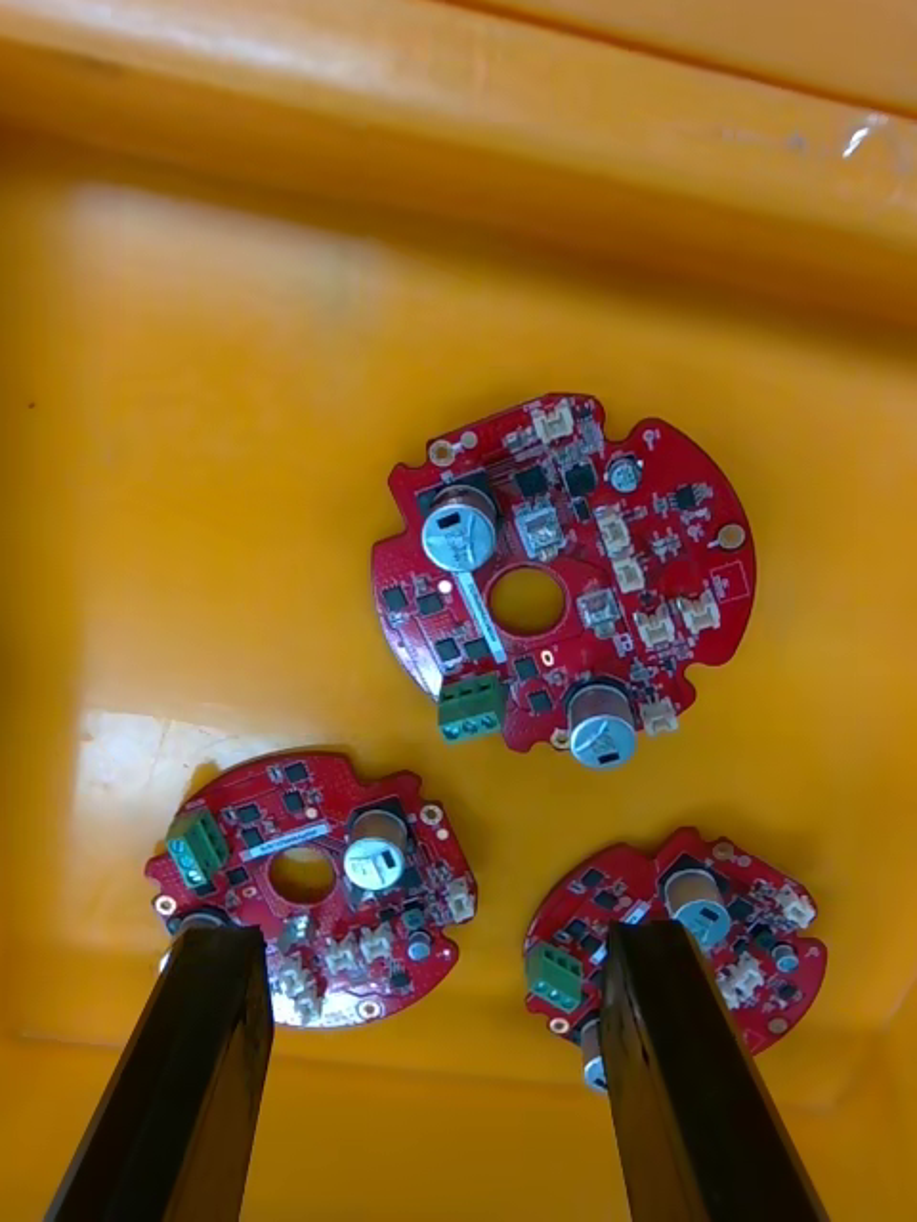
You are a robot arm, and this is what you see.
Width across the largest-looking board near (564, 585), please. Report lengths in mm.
91 millimeters

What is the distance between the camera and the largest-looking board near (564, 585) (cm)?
18.1 centimeters

